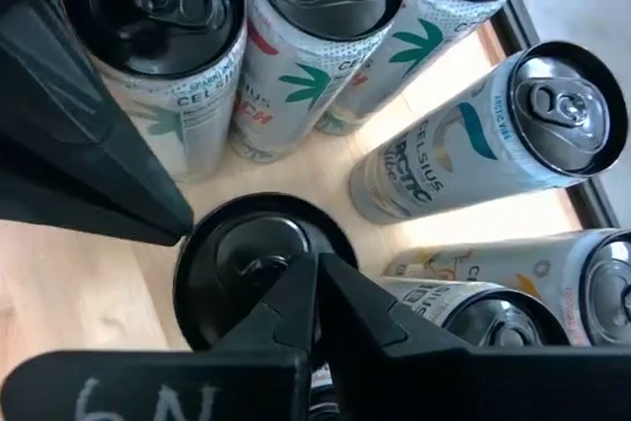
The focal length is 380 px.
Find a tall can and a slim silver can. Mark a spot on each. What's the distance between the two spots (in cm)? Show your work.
Tall can: pixel (526, 135), depth ≈ 13.6 cm
Slim silver can: pixel (590, 270), depth ≈ 13.4 cm
Gap in the image plane ≈ 5.4 cm
Depth gap = 13.6 - 13.4 = 0.2 cm
Total distance = √(gap in the image plane² + depth gap²) = √(5.4² + 0.2²) = 5.4 cm
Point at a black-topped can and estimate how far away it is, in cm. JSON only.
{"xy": [165, 45], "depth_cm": 11.2}
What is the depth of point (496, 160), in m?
0.146
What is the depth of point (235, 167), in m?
0.269
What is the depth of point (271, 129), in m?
0.202
